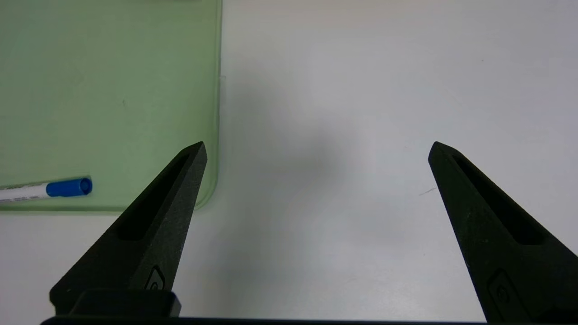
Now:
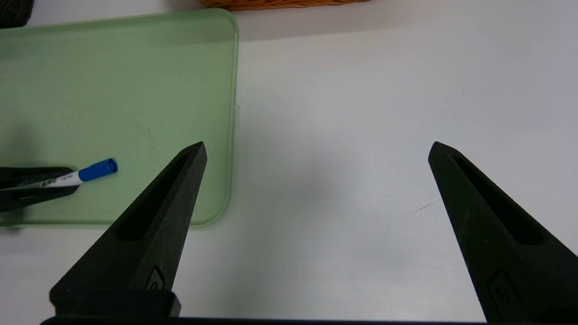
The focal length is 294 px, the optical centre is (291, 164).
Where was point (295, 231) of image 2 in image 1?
[289, 217]
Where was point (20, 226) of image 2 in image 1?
out of view
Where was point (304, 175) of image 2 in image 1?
[298, 155]
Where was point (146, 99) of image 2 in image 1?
[120, 69]
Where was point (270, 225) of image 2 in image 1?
[262, 210]
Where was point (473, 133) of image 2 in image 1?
[487, 108]
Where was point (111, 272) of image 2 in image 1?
on the gripper
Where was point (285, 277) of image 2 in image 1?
[278, 265]
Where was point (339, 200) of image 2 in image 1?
[337, 183]
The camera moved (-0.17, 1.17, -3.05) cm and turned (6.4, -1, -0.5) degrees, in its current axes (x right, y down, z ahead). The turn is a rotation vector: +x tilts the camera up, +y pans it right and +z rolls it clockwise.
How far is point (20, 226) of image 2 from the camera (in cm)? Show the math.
Same point in image 1: out of view, so can't triangulate
Depth ~ 34.2 cm
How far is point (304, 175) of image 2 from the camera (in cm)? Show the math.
Same point in image 1: (298, 155)
Lens distortion: small
Corrected for the turn = (298, 155) rotated by (-6.4, 1, 0.5) degrees = (303, 188)
Disparity in y = 188 - 175 = 13 px
Pixels from centre = 188 - 164 = 24 px
Depth = (focal length * move down - pixels from centre * move ahead) / disparity = (294 * 1.17 - 24 * (-3.05)) / 13 = (343.98 - (-73.2)) / 13 = 417.18 / 13 = 32.1 cm
